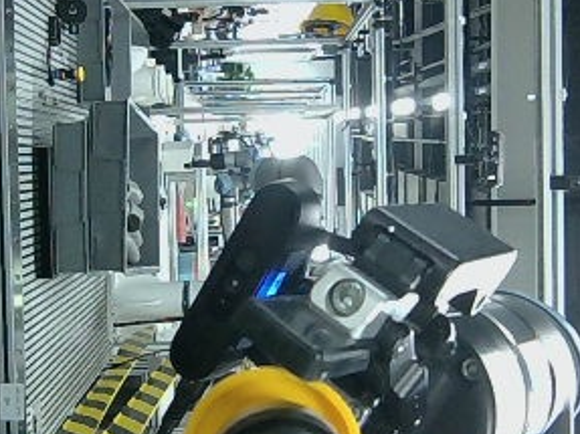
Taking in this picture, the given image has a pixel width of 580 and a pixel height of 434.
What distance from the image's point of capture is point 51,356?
1887 millimetres

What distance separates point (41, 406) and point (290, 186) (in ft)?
5.076

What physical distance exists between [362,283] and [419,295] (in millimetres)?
17

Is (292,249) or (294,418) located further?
(292,249)

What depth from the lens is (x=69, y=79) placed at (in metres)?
2.264

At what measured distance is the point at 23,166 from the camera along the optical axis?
1.810 m

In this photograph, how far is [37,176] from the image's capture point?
6.283 ft

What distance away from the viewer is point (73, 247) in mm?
1999

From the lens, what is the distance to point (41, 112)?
197.1cm

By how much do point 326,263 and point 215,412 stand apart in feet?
0.325

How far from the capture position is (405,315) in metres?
0.265

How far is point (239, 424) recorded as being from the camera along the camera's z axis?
0.203 meters

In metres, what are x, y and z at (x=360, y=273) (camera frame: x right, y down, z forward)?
(0.021, 0.017, 0.289)

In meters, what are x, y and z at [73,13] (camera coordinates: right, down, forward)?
(-0.518, -0.490, 2.230)

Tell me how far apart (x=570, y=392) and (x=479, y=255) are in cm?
8.9

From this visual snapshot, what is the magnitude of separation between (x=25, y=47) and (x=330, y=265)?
1698 mm

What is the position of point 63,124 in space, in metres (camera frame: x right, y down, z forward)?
(-0.491, -0.202, 2.021)

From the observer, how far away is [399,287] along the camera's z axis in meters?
0.287

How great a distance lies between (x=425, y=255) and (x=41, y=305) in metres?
1.638
